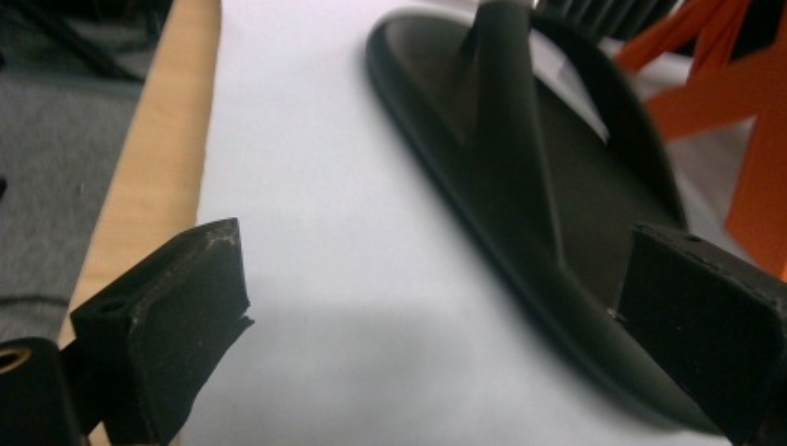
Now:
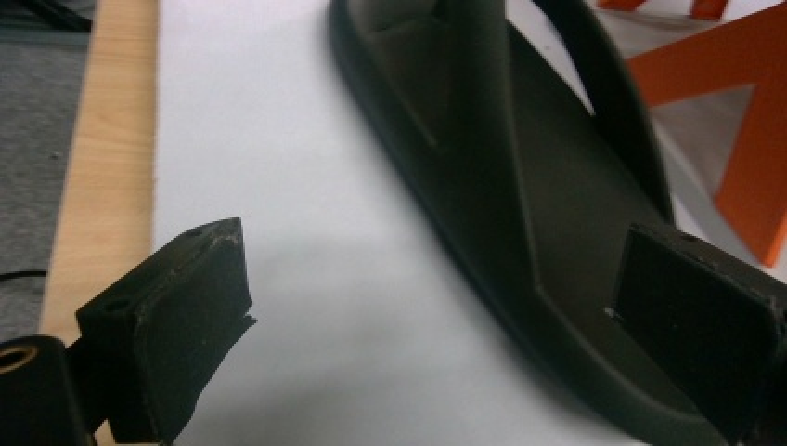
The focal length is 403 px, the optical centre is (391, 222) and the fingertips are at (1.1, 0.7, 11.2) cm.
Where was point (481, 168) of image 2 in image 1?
[509, 157]
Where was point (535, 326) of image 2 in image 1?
[559, 304]
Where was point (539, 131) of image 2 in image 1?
[559, 147]
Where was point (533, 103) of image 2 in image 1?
[554, 126]
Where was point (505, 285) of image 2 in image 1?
[530, 265]
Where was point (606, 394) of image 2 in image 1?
[632, 371]
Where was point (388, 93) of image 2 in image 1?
[422, 103]
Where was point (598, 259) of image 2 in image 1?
[618, 256]
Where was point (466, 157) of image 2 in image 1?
[495, 149]
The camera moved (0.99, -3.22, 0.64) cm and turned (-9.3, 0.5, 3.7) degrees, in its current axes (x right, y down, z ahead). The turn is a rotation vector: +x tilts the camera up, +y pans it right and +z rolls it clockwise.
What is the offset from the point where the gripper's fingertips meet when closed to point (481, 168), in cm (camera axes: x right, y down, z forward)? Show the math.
Same point in image 1: (509, 157)
Lens distortion: small
With the camera's turn undone = (509, 157) rotated by (9.3, -0.5, -3.7) degrees = (503, 80)
Disparity in y = 80 - 168 = -88 px
Pixels from centre = 80 - 222 = -142 px
Depth = (focal length × move down - pixels from centre × move ahead) / disparity = (403 × (-3.22) - (-142) × 0.64) / (-88) = (-1297.66 - (-90.88)) / (-88) = -1206.78 / (-88) = 13.7 cm
Right of the camera = (x - centre x) × depth / focal length = (481 - 391) × 13.7 / 403 = 3.1 cm
Down from the camera = (y - centre y) × depth / focal length = (168 - 222) × 13.7 / 403 = -1.8 cm
Offset = (right, down, depth) - fingertips = (3.1, -1.8, 13.7) - (1.1, 0.7, 11.2) = (2.0, -2.5, 2.5) cm
Between the fingers? no
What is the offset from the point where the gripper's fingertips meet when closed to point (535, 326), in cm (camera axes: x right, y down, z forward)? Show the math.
Same point in image 1: (559, 304)
Lens distortion: small
With the camera's turn undone = (559, 304) rotated by (9.3, -0.5, -3.7) degrees = (555, 227)
Disparity in y = 227 - 326 = -99 px
Pixels from centre = 227 - 222 = 5 px
Depth = (focal length × move down - pixels from centre × move ahead) / disparity = (403 × (-3.22) - 5 × 0.64) / (-99) = (-1297.66 - 3.2) / (-99) = -1300.86 / (-99) = 13.1 cm
Right of the camera = (x - centre x) × depth / focal length = (535 - 391) × 13.1 / 403 = 4.7 cm
Down from the camera = (y - centre y) × depth / focal length = (326 - 222) × 13.1 / 403 = 3.4 cm
Offset = (right, down, depth) - fingertips = (4.7, 3.4, 13.1) - (1.1, 0.7, 11.2) = (3.6, 2.7, 1.9) cm
Between the fingers? no
